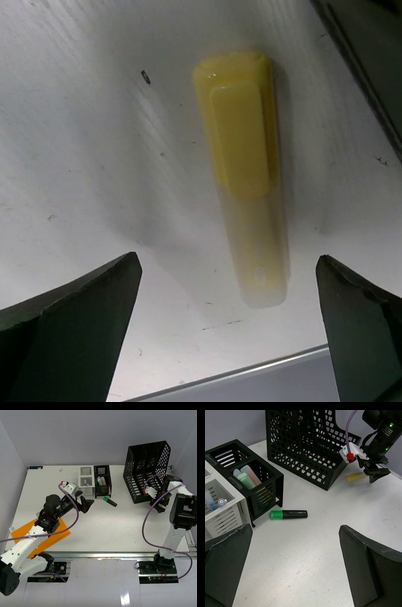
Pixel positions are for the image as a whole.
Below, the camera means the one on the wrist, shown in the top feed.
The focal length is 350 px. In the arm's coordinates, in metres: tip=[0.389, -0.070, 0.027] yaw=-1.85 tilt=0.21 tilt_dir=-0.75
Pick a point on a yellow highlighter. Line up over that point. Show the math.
Yellow highlighter: at (244, 171)
Spot straight below the gripper: (225, 239)
Offset right in the picture ≈ 0.006 m
Offset up in the picture ≈ 0.044 m
Picture right, in the arm's axes = (cos(yaw), sin(yaw)) = (cos(-1.85), sin(-1.85)) = (-0.276, -0.961)
Picture up, in the arm's axes = (-sin(yaw), cos(yaw)) = (0.961, -0.276)
Move = offset right × picture right + offset up × picture up = 0.006 × (-0.276, -0.961) + 0.044 × (0.961, -0.276) = (0.041, -0.018) m
Goal = tip + move = (0.389, -0.070) + (0.041, -0.018) = (0.430, -0.088) m
Distance to move = √(0.041² + (-0.018)²) = 0.045 m
Already lined up (within 0.02 m)? 0.045 ≥ 0.02, so no
